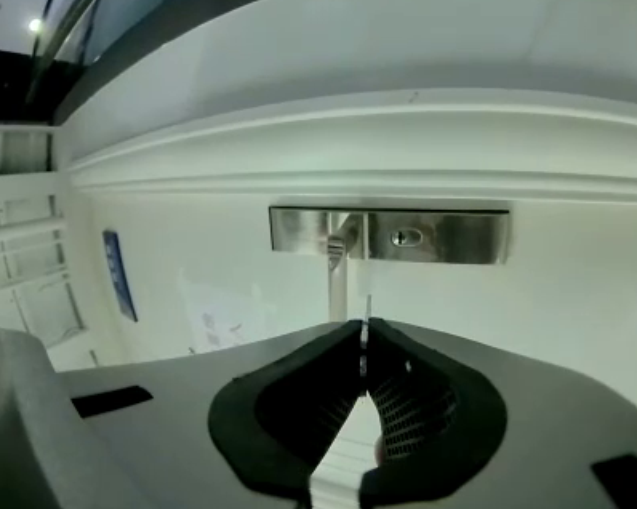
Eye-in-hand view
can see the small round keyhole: yes
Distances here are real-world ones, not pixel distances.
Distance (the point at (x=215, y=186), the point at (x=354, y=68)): 26 centimetres
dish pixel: can't see any dish
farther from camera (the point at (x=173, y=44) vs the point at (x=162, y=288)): the point at (x=162, y=288)
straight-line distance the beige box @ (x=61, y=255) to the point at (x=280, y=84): not in view
